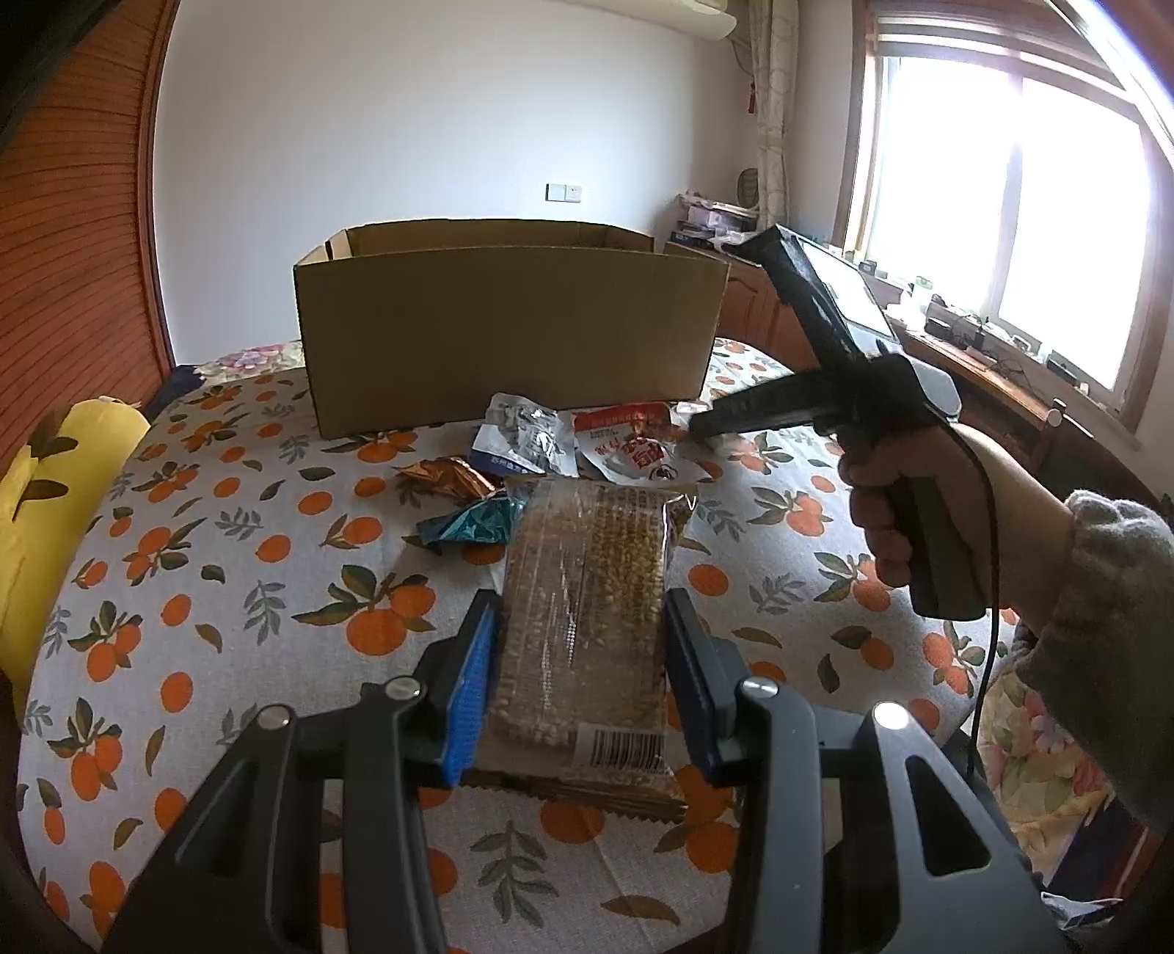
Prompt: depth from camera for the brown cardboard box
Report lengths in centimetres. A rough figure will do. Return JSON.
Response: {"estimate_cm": 25}

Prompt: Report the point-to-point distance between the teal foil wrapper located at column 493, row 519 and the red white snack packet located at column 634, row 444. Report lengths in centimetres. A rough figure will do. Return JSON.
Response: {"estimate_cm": 12}

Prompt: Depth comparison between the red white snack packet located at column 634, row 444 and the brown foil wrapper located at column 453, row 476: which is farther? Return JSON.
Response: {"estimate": "red white snack packet"}

